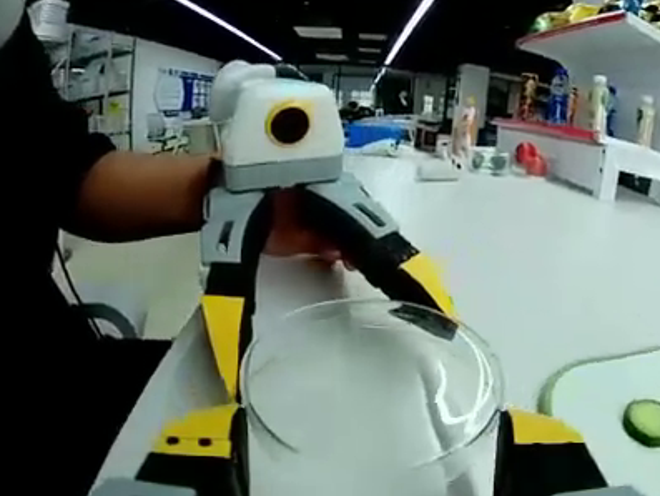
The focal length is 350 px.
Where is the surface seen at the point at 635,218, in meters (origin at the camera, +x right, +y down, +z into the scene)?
(0.637, -0.061, 0.529)

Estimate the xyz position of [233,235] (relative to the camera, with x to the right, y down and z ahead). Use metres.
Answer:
(-0.053, -0.007, 0.187)

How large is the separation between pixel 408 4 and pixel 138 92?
180.52 inches

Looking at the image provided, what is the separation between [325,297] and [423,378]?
0.411 ft

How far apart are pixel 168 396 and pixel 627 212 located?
0.87 m

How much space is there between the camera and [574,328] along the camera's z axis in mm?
202

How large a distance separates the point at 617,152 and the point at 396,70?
19.006 ft

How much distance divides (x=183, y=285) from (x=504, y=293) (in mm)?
1880

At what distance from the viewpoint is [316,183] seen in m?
0.23

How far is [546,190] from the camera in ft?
2.29

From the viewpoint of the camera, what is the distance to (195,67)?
19.970 feet

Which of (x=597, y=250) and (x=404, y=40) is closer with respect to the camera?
(x=597, y=250)

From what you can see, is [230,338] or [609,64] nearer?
[230,338]

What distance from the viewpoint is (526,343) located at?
193mm

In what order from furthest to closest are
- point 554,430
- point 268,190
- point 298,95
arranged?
point 268,190 > point 298,95 > point 554,430

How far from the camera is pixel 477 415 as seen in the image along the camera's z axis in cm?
10.9

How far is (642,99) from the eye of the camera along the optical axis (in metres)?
0.68

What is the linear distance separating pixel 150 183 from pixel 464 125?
1.13 metres

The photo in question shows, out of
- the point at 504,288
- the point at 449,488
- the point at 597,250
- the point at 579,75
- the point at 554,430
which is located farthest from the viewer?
the point at 579,75

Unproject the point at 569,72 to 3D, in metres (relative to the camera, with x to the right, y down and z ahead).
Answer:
(0.966, -0.741, 1.069)

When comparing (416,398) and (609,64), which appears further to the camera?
(609,64)

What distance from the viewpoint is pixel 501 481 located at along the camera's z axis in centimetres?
7.3

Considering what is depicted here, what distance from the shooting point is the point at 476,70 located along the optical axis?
5.29m
